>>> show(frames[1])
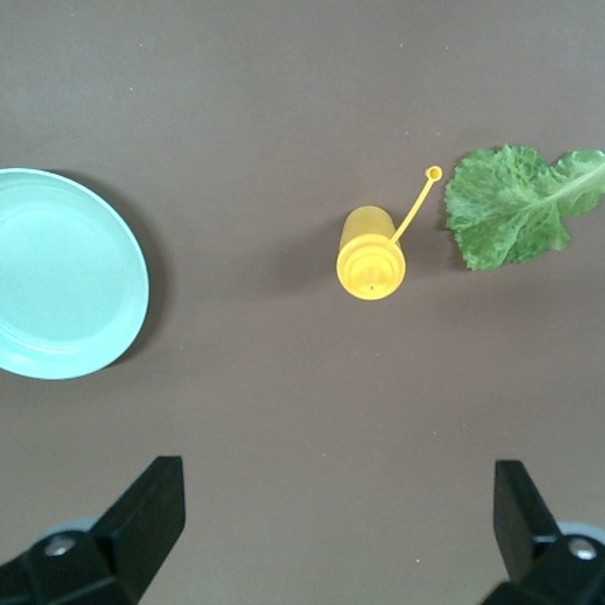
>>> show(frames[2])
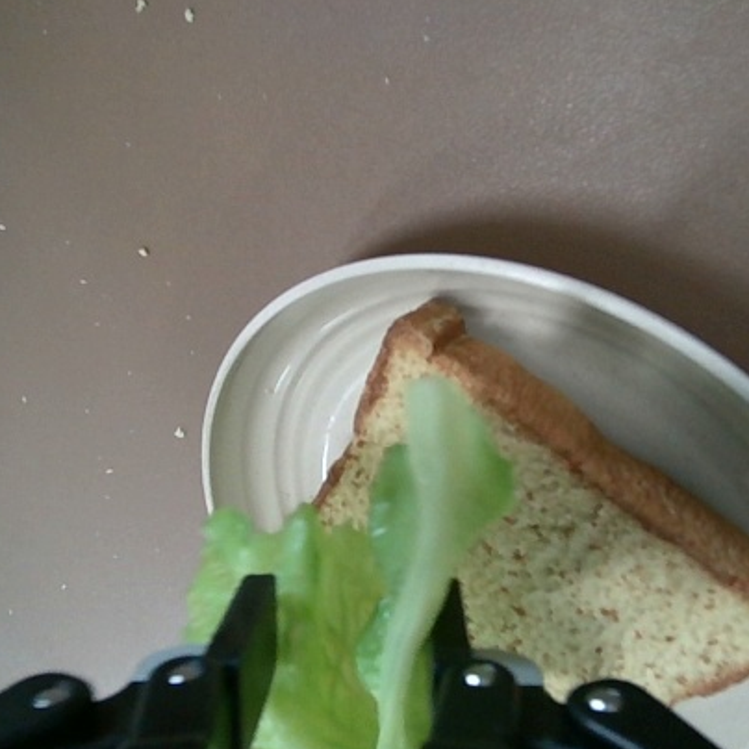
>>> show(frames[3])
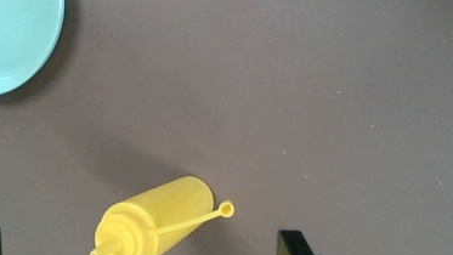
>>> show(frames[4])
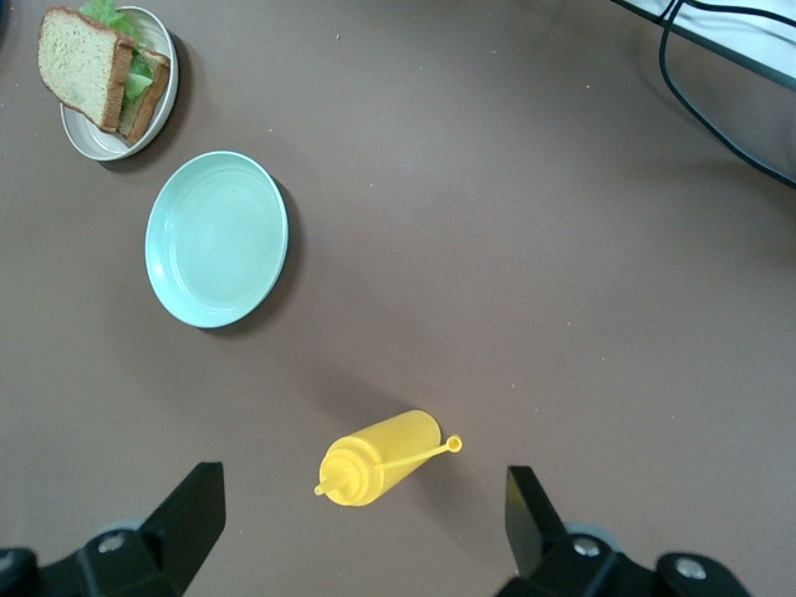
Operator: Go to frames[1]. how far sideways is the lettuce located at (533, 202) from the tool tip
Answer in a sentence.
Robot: With respect to the gripper tips, the lateral displacement of the lettuce located at (533, 202) is 15.4 cm to the right.
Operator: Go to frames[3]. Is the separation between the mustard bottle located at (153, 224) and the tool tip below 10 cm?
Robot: no
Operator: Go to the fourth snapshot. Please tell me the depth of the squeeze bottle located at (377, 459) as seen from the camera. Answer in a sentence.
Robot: The camera is separated from the squeeze bottle located at (377, 459) by 32.7 cm.
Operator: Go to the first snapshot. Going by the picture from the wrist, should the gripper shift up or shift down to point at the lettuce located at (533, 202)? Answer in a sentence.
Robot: For the fingers to point right at the lettuce located at (533, 202), the wrist-cam view says move up.
